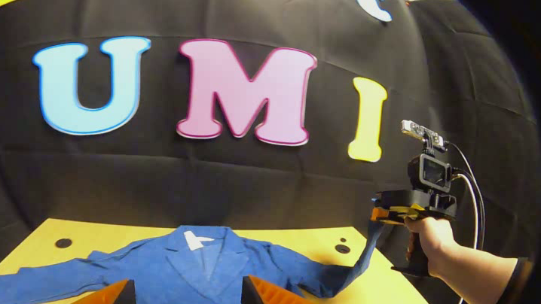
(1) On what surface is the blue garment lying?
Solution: The blue garment is lying on the yellow table.
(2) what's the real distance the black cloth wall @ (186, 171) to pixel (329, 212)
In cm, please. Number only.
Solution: 50.4
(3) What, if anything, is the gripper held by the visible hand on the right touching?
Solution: The gripper on the right is holding the end of a sleeve of the blue garment.
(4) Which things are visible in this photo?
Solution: The photo shows a blue garment, a yellow table, a black cloth backdrop, colourful letters, and a hand holding a gripper device with a camera.
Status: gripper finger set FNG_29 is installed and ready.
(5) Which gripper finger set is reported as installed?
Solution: The installed gripper finger set is FNG_29.
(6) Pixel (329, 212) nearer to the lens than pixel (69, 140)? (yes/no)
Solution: No
